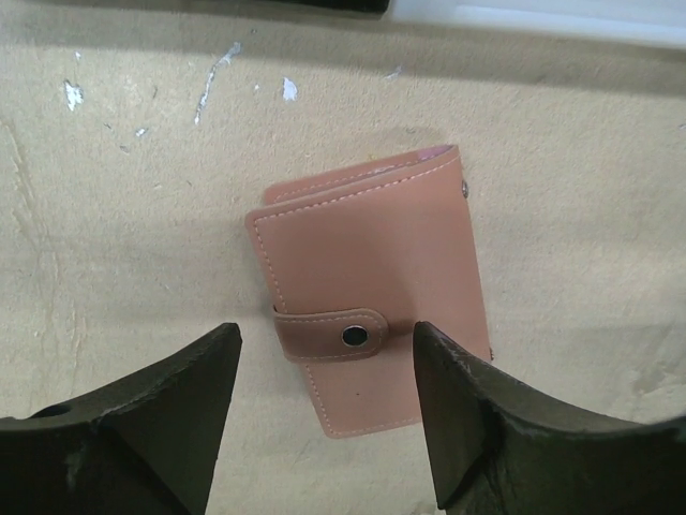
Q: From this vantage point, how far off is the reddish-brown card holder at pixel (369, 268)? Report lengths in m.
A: 0.146 meters from the camera.
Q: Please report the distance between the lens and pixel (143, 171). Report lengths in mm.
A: Looks like 147 millimeters.
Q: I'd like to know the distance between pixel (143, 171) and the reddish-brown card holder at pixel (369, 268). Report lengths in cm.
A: About 8.7 centimeters apart.
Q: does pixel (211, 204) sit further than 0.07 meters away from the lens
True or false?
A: True
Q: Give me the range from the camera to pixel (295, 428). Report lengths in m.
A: 0.193 meters or so.
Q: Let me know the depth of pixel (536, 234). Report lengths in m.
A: Roughly 0.171 meters from the viewpoint.
